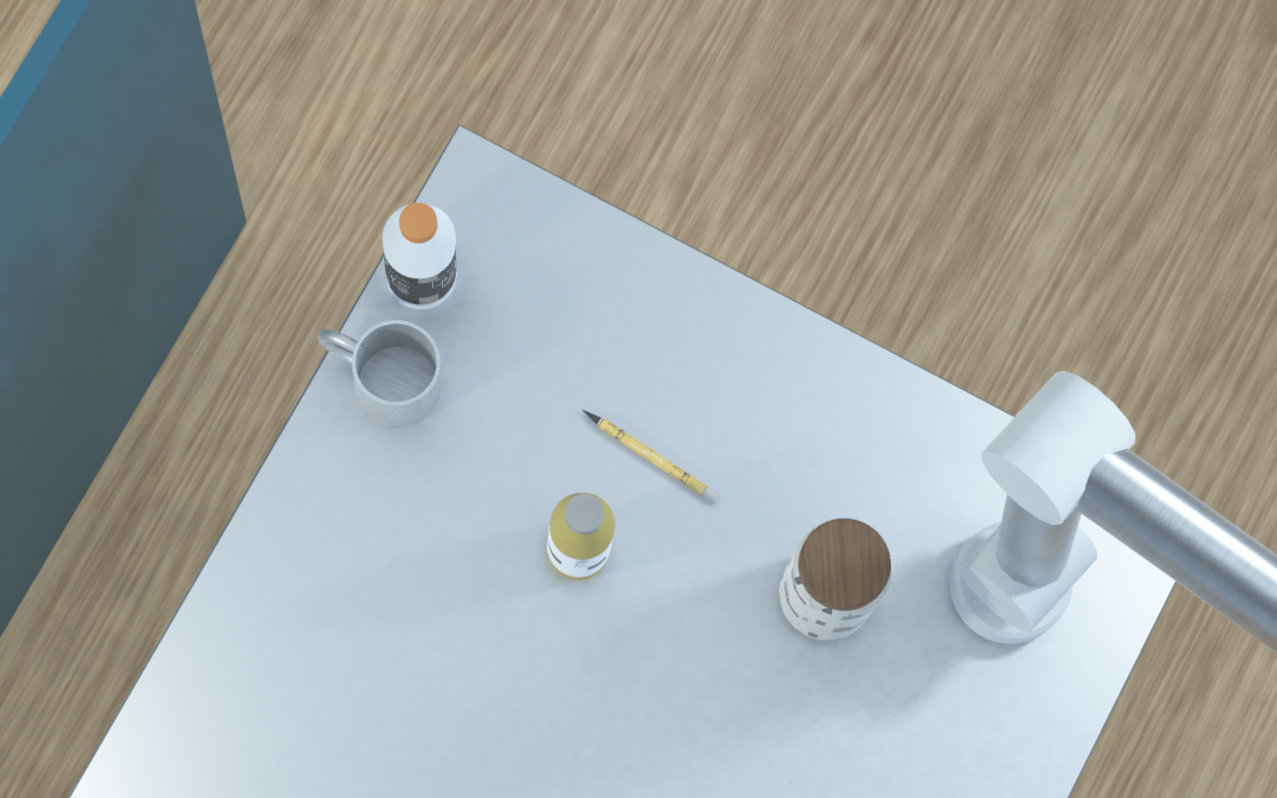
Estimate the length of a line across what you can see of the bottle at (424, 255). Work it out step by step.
Real size ≈ 5.7 cm
Edges: (384, 255), (455, 255)
Size in pixels = 455 - 384 = 71 px
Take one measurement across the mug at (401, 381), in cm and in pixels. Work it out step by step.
Real size ≈ 8.6 cm
Edges: (368, 329), (425, 417)
Size in pixels = √((425 - 368)² + (417 - 329)²) = 105 px
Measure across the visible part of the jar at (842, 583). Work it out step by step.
Real size ≈ 7.6 cm
Edges: (793, 553), (876, 604)
Size in pixels = √((876 - 793)² + (604 - 553)²) = 97 px
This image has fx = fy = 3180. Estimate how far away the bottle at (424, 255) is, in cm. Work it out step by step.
Distance from the camera = focal length × real size / size in pixels = 3180 × 5.7 / 71 = 255.3 cm
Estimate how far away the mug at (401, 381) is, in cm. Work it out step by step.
Distance from the camera = focal length × real size / size in pixels = 3180 × 8.6 / 105 = 260.5 cm
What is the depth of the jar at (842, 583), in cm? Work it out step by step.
Distance from the camera = focal length × real size / size in pixels = 3180 × 7.6 / 97 = 249.2 cm
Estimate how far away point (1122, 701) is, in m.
3.37
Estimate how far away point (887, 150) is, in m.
3.50
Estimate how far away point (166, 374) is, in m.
3.40
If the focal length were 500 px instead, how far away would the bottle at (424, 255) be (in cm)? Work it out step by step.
Distance from the camera = focal length × real size / size in pixels = 500 × 5.7 / 71 = 40.1 cm
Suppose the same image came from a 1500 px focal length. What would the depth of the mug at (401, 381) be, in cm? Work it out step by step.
Distance from the camera = focal length × real size / size in pixels = 1500 × 8.6 / 105 = 122.9 cm
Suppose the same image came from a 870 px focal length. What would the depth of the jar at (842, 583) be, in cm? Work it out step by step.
Distance from the camera = focal length × real size / size in pixels = 870 × 7.6 / 97 = 68.2 cm
